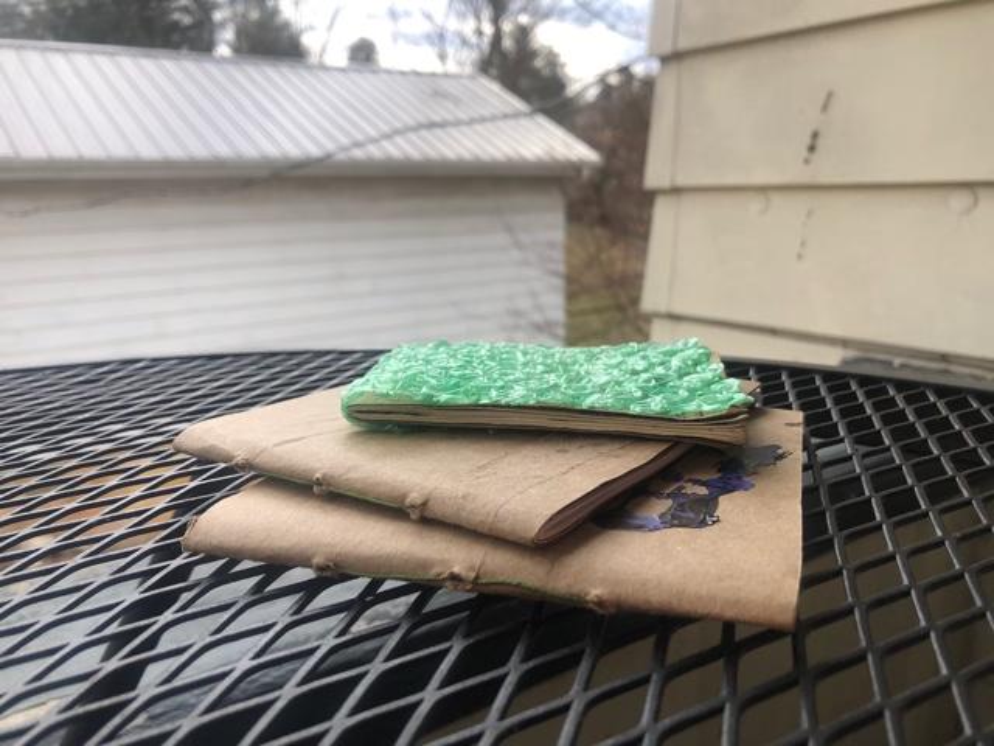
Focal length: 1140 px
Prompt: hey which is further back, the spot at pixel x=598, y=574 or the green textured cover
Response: green textured cover

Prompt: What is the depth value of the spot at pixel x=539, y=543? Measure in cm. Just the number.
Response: 21.7

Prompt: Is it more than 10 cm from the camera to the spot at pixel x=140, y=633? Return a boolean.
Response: true

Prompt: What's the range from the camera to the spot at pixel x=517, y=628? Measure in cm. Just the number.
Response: 22.2

